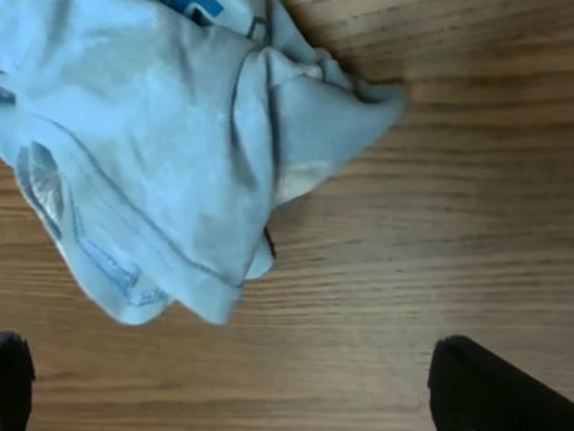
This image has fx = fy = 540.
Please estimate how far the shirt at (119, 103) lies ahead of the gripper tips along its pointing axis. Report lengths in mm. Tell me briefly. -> Around 103 millimetres to go.
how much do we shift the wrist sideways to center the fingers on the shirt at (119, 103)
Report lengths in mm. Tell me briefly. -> Roughly 38 millimetres left for the shirt at (119, 103).
